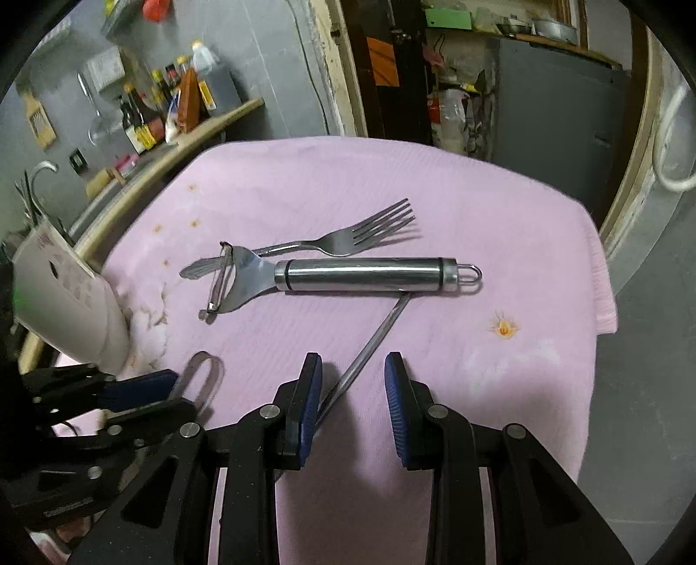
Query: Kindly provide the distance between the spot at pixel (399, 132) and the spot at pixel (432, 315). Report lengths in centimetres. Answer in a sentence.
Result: They're about 135.9 centimetres apart.
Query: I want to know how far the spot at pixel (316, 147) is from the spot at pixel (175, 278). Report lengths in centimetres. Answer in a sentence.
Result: It comes to 16.9 centimetres.
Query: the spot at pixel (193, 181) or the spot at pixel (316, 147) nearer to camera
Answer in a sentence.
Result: The spot at pixel (316, 147) is closer.
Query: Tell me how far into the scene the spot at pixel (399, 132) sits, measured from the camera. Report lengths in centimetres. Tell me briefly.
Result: Looks like 117.6 centimetres.
